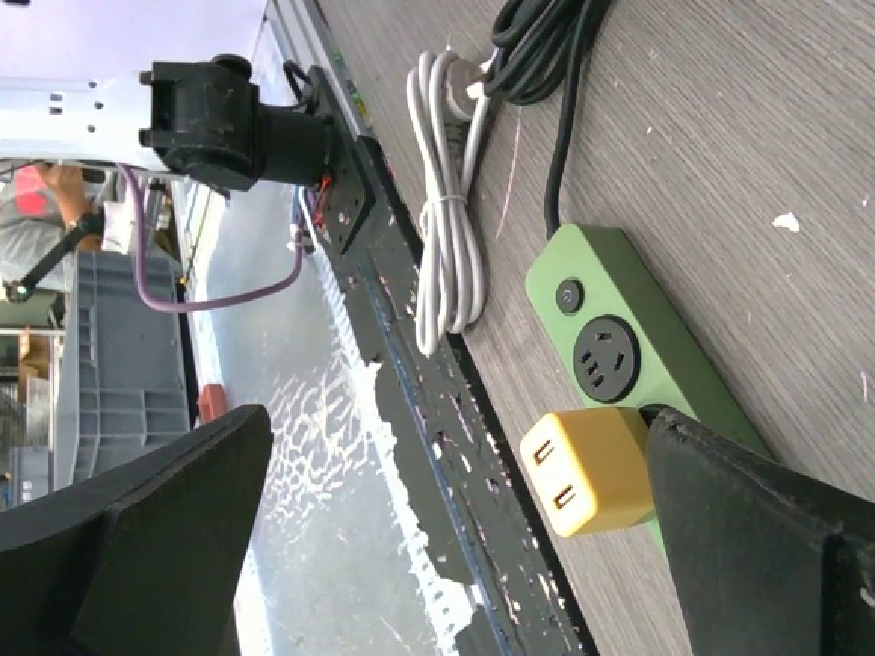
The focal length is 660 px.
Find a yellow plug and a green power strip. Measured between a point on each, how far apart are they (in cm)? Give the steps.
Yellow plug: at (584, 445), depth ≈ 22.5 cm
Green power strip: at (636, 362), depth ≈ 25.8 cm
Offset in the image plane ≈ 3.8 cm
Depth offset = 25.8 − 22.5 = 3.3 cm
Total distance = √(offset in the image plane² + depth offset²) = √(3.8² + 3.3²) = 5.0 cm
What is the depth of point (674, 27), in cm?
28.2
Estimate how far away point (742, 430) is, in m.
0.242
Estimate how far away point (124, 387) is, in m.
1.086
